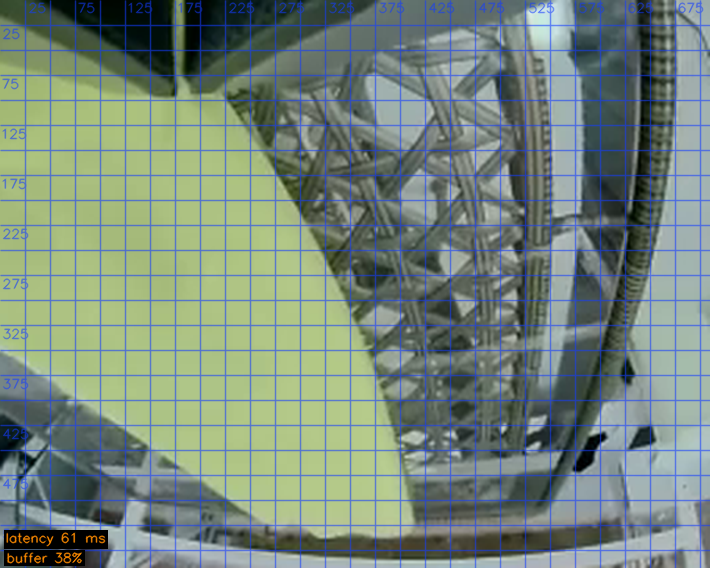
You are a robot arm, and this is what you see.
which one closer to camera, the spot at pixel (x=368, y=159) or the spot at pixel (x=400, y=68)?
the spot at pixel (x=400, y=68)
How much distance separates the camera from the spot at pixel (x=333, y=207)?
8 inches
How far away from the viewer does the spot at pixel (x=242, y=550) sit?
49 inches
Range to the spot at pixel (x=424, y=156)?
7 inches
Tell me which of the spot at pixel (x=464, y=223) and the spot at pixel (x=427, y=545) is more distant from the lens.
the spot at pixel (x=427, y=545)
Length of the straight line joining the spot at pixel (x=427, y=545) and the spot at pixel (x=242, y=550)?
33 inches
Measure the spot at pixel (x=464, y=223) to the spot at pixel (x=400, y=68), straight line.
3 inches
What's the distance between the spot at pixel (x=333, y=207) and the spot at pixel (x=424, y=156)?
2 inches
